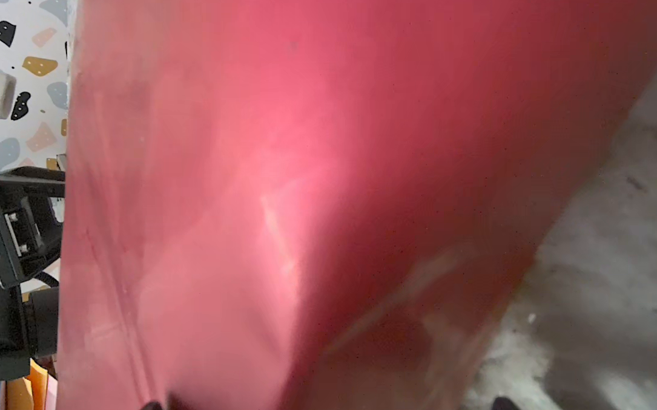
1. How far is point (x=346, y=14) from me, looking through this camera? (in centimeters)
The depth is 4.6cm.
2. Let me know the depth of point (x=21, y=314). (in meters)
Approximately 0.385m.
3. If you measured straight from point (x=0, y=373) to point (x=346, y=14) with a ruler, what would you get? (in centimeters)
About 47.1cm.
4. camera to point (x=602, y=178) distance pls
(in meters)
The depth is 0.090m.
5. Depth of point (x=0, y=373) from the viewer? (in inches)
The depth is 14.7in.
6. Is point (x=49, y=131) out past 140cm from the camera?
nope
